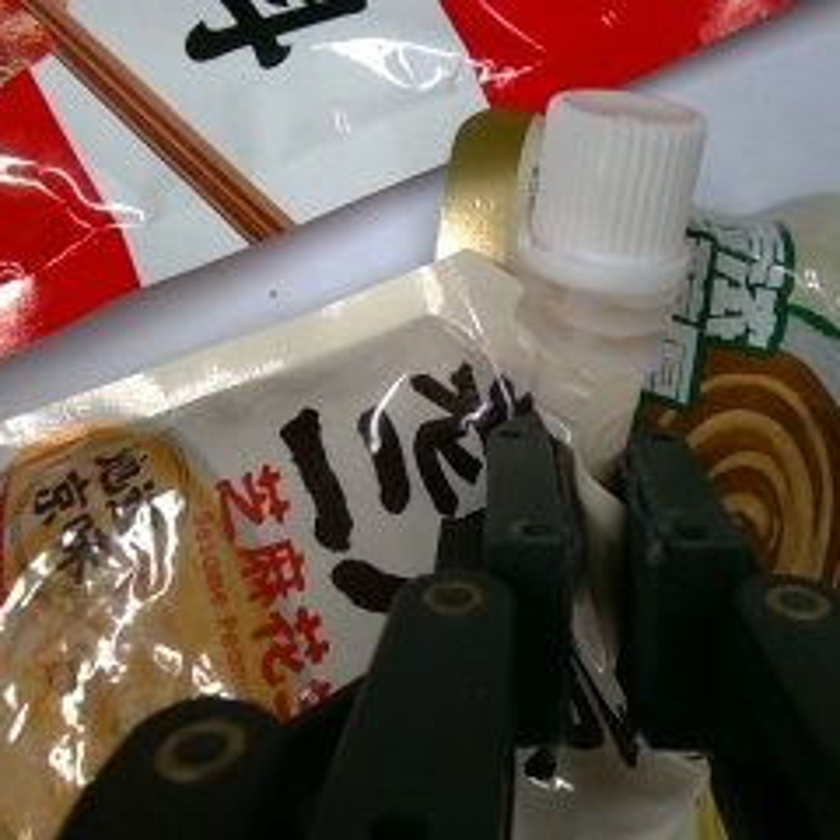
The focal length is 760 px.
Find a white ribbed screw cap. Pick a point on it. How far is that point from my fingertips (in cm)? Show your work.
Where the fingertips would meet: at (563, 465), depth: about 11.2 cm
White ribbed screw cap: at (624, 138), depth: about 7.6 cm
Ahead = object depth - fingertip depth = 7.6 - 11.2 = -3.6 cm
Right of the fingertips: about 0.3 cm
Down from the fingertips: about -3.5 cm
Total distance = sqrt(ahead^2 + right^2 + down^2) = sqrt((-3.6)^2 + 0.3^2 + (-3.5)^2) = 5.0 cm
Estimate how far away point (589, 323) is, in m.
0.083
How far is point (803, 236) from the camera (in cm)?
10.5
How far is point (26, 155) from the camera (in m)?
0.107
